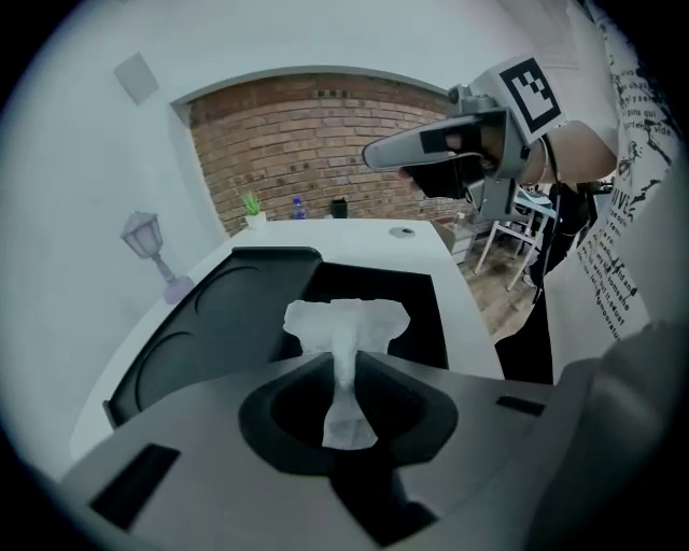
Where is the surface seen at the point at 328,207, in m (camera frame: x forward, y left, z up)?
(1.163, 0.124, 0.498)

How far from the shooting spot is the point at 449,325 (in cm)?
20.0

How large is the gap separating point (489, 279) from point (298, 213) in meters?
1.863

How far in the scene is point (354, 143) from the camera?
94.5cm

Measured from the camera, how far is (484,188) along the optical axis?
0.417ft

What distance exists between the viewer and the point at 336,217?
1.123 metres

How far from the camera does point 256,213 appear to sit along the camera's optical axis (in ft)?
1.688

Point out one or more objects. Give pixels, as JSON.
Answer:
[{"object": "crumpled white tissue", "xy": [347, 326]}]

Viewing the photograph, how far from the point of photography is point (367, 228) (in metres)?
0.466

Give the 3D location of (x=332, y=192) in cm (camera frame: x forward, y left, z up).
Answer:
(110.6, 9.7, 59.2)

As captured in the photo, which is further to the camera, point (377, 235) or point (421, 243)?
point (377, 235)

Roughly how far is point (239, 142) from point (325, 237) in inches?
36.98

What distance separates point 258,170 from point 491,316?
2.000m

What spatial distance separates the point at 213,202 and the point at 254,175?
0.329 meters

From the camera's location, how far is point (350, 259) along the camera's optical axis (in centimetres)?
34.0

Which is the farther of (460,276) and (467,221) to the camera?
(467,221)

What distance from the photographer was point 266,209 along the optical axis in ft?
3.321

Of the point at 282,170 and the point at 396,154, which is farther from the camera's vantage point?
the point at 282,170
